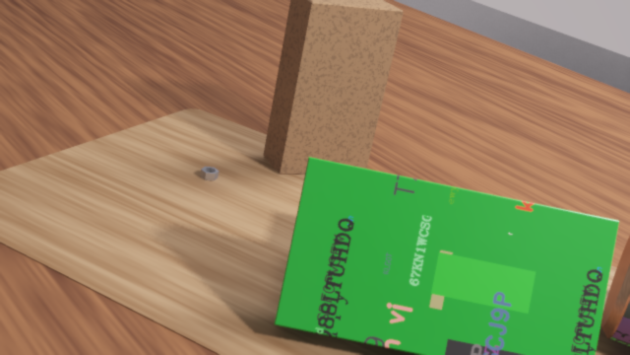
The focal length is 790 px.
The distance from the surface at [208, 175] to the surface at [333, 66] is 10 cm.
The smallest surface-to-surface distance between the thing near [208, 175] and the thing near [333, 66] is 4 cm.
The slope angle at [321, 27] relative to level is 90 deg.
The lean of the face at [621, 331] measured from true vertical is 31 deg.
